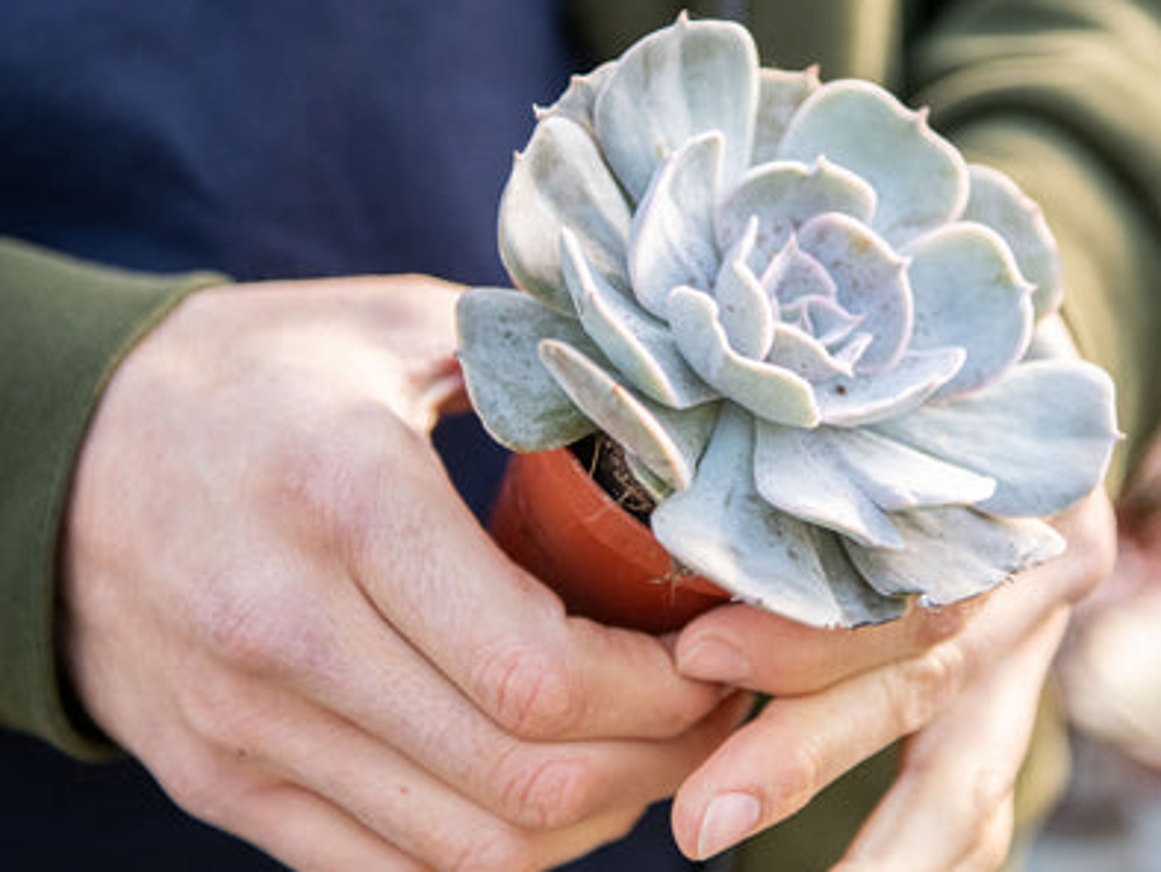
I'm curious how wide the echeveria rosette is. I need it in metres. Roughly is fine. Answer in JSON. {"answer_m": 0.12}
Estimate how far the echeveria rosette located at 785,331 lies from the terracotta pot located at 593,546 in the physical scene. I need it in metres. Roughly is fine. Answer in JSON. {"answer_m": 0.06}
